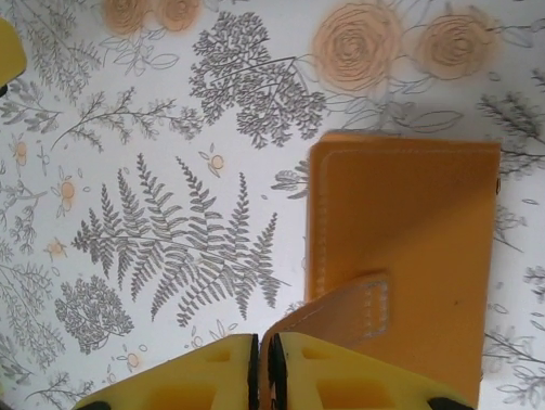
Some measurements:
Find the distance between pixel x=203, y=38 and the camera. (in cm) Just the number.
22.5

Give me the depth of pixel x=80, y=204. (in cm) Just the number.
28.2

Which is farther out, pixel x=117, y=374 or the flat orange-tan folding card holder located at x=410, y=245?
pixel x=117, y=374

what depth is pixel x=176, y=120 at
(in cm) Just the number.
23.9

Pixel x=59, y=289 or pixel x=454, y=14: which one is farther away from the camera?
pixel x=59, y=289

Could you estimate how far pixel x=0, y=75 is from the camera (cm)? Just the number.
12.0

